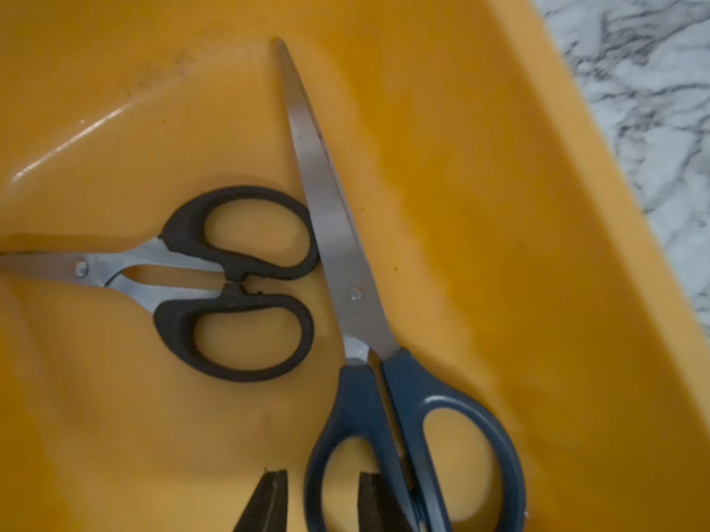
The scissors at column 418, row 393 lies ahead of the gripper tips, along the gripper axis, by 2 centimetres.
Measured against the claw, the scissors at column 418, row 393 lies right.
